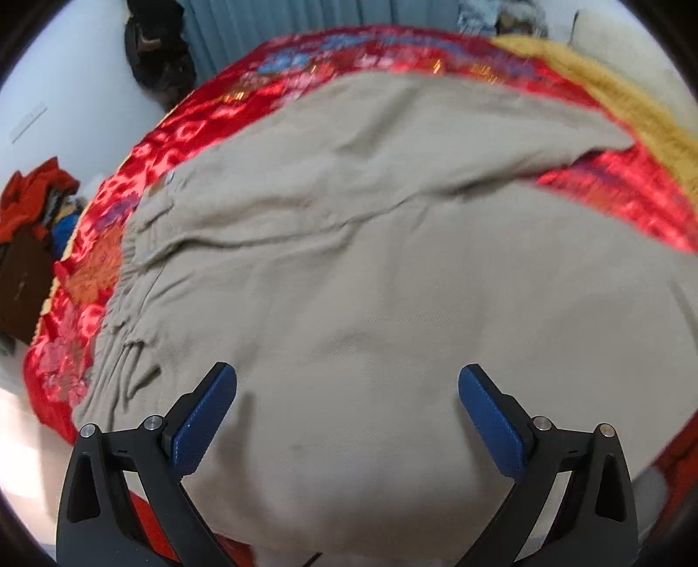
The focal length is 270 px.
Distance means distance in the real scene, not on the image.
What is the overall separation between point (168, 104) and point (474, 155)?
8.312ft

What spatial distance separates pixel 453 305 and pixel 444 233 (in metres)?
0.051

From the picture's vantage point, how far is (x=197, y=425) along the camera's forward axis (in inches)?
2.71

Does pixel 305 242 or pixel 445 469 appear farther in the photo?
pixel 305 242

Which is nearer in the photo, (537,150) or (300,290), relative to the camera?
(300,290)

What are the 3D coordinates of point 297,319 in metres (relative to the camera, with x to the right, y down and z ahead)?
(-0.023, 0.016, 0.131)

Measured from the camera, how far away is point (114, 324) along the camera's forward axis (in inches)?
5.37

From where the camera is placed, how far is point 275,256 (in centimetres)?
15.6

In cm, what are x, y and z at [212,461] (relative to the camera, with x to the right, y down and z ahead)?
(-6.3, 8.3, 9.7)

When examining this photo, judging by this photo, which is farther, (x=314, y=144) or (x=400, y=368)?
(x=314, y=144)

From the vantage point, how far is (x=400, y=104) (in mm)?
245

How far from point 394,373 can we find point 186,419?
0.088 m

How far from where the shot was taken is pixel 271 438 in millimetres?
101

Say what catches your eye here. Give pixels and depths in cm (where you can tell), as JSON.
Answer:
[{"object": "mustard-yellow blanket", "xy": [633, 113]}, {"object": "red satin bedspread", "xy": [196, 122], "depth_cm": 31.7}, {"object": "gathered waistband", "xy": [127, 279], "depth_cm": 15.9}, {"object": "khaki pants", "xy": [349, 261], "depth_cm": 15.1}]

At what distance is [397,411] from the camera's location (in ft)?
0.350

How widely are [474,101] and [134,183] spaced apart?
0.489 metres

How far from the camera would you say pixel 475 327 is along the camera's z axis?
125mm

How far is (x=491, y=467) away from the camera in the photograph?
0.089 metres
